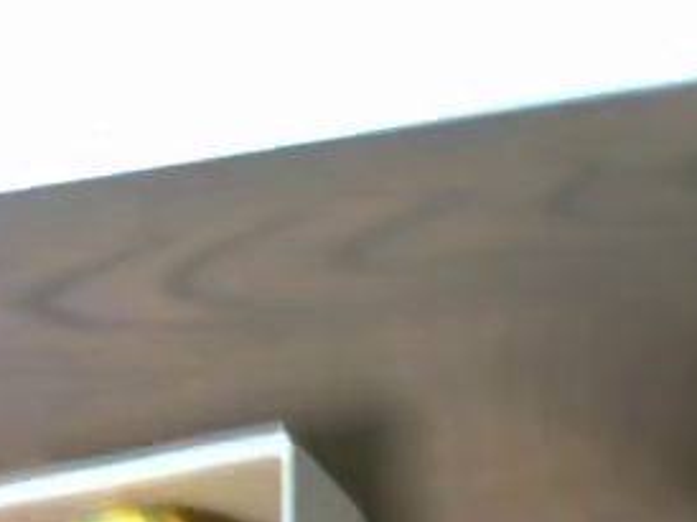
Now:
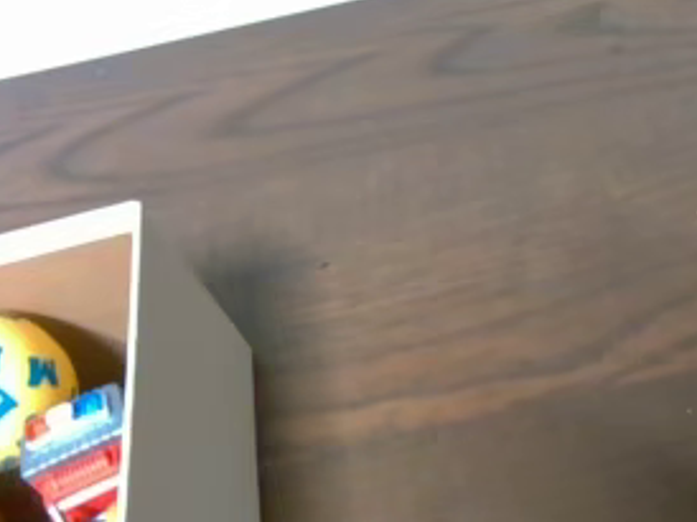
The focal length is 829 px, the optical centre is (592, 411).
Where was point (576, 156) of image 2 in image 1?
[685, 332]
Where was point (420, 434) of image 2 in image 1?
out of view
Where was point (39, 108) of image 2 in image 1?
[160, 211]
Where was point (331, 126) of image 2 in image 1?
[445, 267]
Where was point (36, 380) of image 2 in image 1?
out of view
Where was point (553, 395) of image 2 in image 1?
out of view
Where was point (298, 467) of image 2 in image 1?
out of view
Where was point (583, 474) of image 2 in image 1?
out of view
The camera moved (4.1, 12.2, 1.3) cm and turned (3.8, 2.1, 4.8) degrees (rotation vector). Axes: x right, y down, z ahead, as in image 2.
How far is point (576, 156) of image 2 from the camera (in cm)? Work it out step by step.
Match in image 1: (685, 332)
Lens distortion: small
With the camera's turn undone = (685, 332) rotated by (-3.8, -2.1, -4.8) degrees = (649, 381)
Disparity in y = 381 - 156 = 225 px
Pixels from centre = 381 - 411 = -30 px
Depth = (focal length * move down - pixels from centre * move ahead) / disparity = (829 * 12.2 - (-30) * 1.3) / 225 = (10113.8 - (-39)) / 225 = 10152.8 / 225 = 45.1 cm
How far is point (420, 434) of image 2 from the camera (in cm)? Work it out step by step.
Match in image 1: out of view, so can't triangulate
Depth ≈ 36.9 cm
